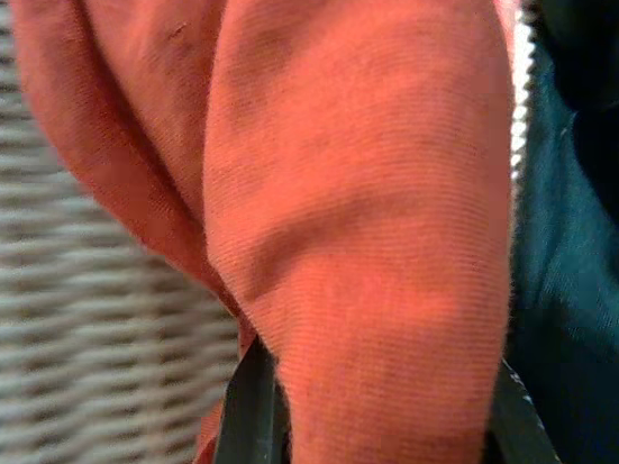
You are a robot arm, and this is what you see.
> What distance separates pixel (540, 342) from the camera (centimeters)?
13.1
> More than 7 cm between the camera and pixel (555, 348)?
Yes.
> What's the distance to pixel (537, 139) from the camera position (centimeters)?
13.5
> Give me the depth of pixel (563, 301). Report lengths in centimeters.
12.9
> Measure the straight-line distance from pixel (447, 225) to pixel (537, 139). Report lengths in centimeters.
9.1
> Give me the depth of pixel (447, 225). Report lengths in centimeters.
6.4
